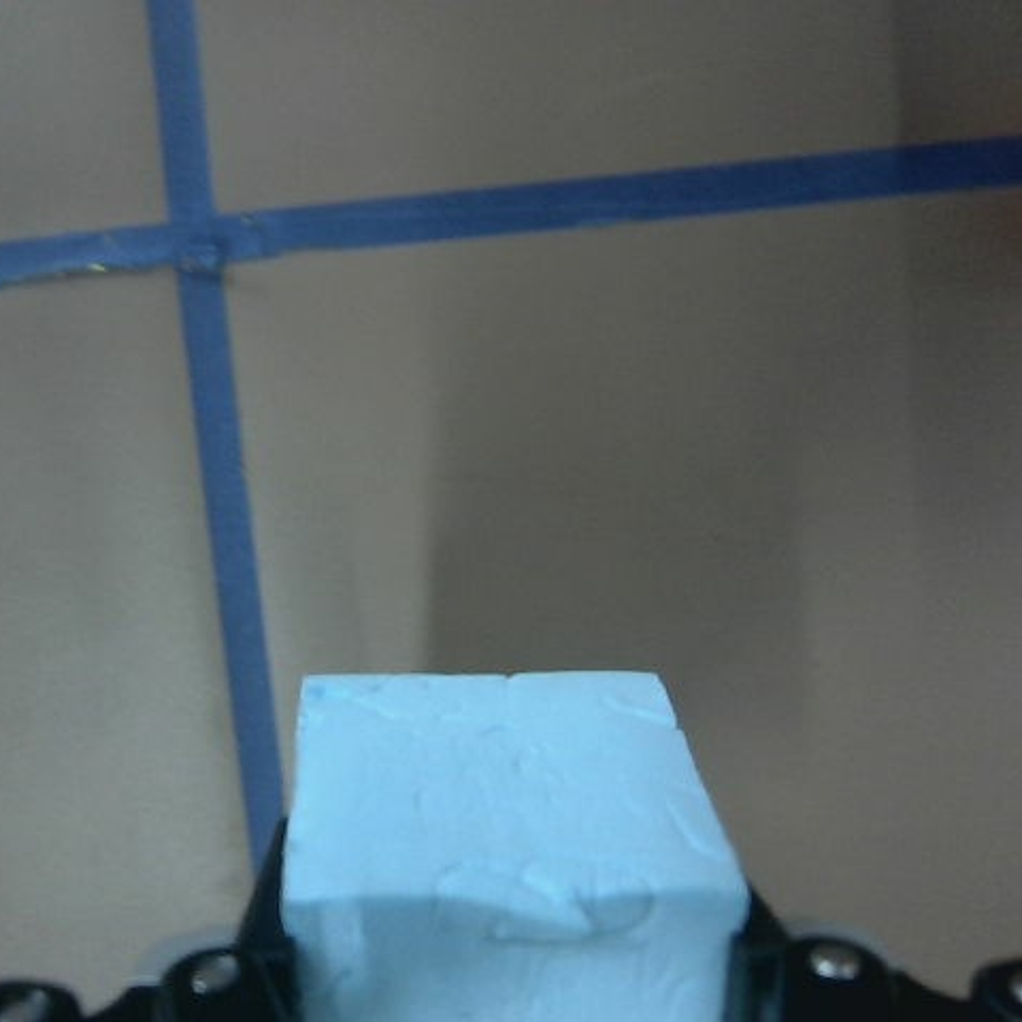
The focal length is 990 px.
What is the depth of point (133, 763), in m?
0.221
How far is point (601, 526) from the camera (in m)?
0.211
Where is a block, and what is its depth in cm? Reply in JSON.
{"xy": [507, 850], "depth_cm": 12.1}
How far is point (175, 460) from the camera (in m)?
0.212
